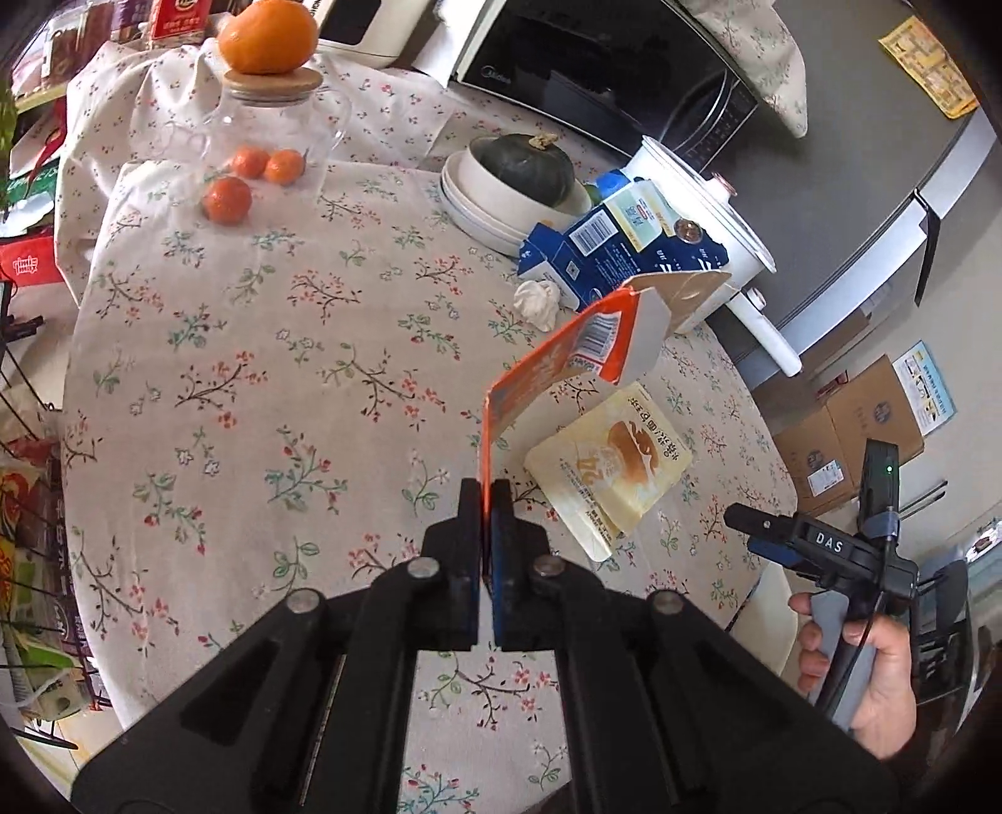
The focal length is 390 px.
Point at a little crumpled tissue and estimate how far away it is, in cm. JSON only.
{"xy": [537, 299], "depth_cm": 32.2}
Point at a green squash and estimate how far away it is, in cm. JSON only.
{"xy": [523, 166], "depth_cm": 32.5}
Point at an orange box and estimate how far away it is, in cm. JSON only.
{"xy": [564, 357], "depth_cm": 15.3}
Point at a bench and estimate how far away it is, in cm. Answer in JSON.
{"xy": [251, 389], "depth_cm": 19.9}
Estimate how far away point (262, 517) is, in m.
0.17
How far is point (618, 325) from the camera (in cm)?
14.8
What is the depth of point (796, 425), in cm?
100.2
